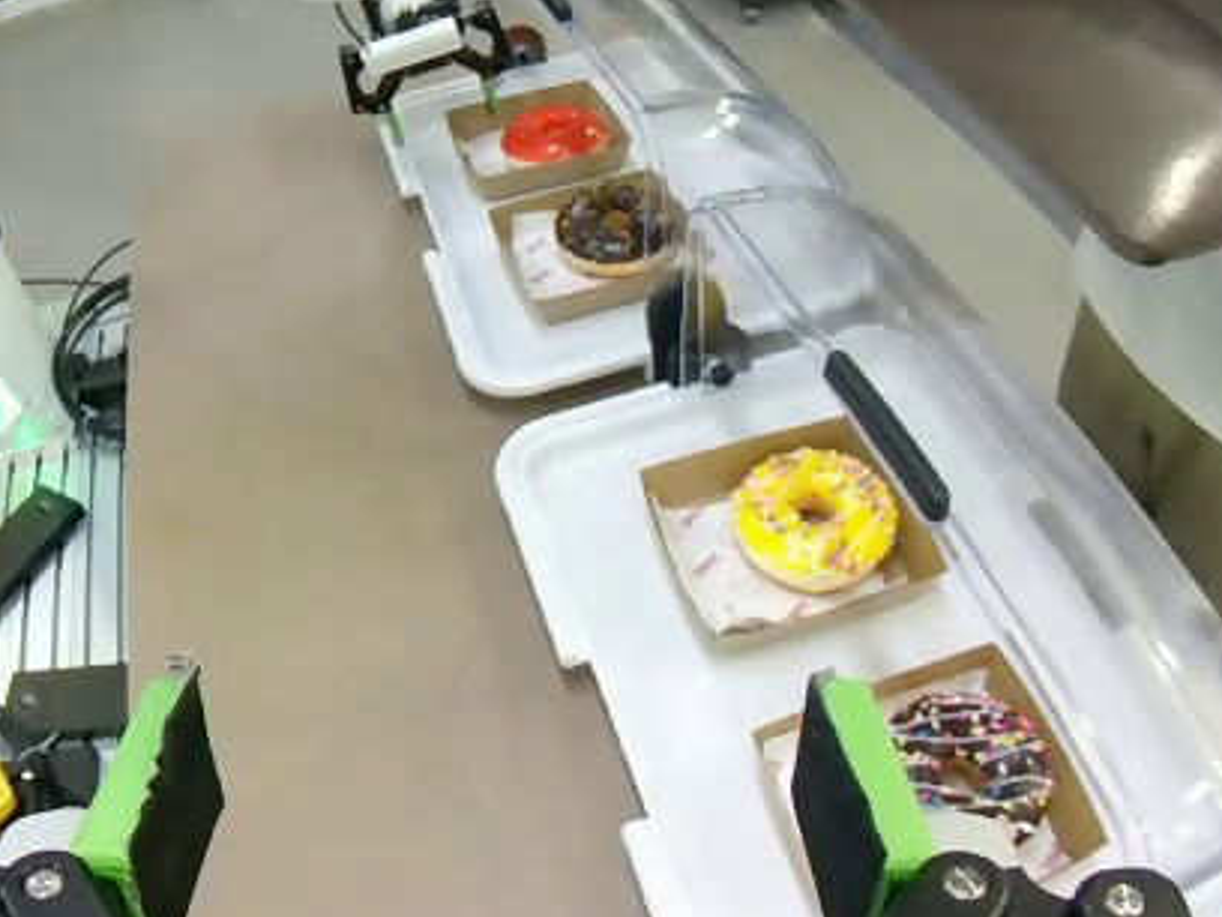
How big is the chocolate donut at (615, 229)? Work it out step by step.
Real span ≈ 8.9 cm
Edges: (558, 243), (667, 212)
Span in pixels = √((667 - 558)² + (243 - 212)²) = 113 px
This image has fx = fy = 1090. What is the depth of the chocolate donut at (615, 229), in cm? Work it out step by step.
Depth = focal length × real span / span in pixels = 1090 × 8.9 / 113 = 85.8 cm
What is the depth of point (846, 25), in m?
2.904
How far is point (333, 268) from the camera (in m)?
0.901
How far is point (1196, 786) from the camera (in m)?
0.313
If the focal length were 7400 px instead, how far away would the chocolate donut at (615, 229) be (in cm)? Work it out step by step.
Depth = focal length × real span / span in pixels = 7400 × 8.9 / 113 = 582.8 cm
